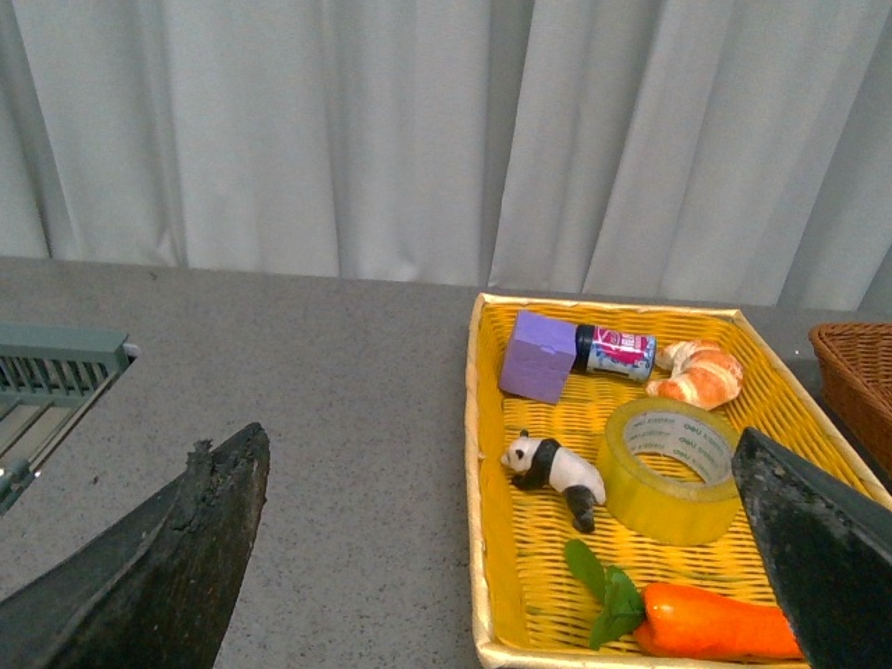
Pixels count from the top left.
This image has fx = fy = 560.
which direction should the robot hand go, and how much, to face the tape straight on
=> Needs 15.5 cm right and 23.5 cm down to point at the tape.
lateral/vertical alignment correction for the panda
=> Shift it 6.3 cm right and 22.4 cm down.
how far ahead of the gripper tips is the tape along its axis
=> Close to 20.2 cm.
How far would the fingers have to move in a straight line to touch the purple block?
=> About 41.4 cm straight-line.
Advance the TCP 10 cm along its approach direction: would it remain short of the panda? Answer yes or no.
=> yes
